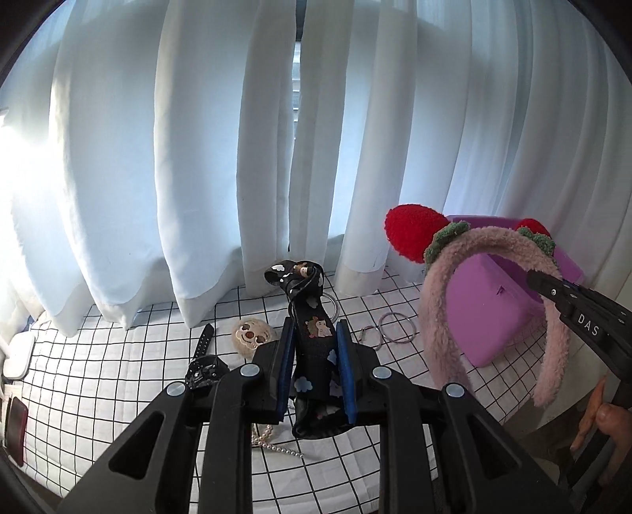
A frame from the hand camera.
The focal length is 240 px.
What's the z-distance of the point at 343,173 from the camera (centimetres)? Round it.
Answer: Somewhere near 40 centimetres.
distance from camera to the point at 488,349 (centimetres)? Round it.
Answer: Close to 31 centimetres.
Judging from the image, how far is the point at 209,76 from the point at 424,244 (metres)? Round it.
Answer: Close to 0.31 metres.
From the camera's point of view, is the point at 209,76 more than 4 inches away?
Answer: Yes.
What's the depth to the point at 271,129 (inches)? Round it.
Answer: Estimated at 12 inches.
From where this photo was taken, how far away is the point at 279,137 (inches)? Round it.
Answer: About 12 inches from the camera.
